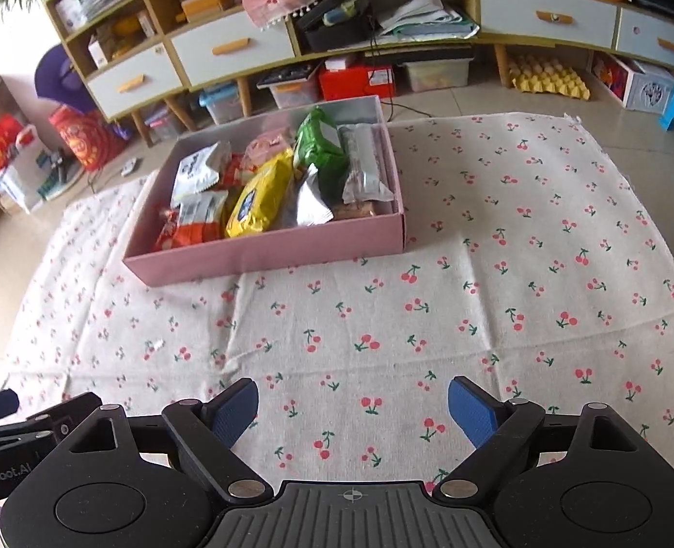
Work out how far the spot at pixel (341, 412) is from the spot at pixel (421, 31). (Unit: cm)
100.0 cm
Estimate the distance from the camera to the spot at pixel (414, 232). (Unit: cm)
29.9 cm
How much depth separates the spot at pixel (663, 240) from the spot at pixel (547, 159) (cm)?
9.3 cm
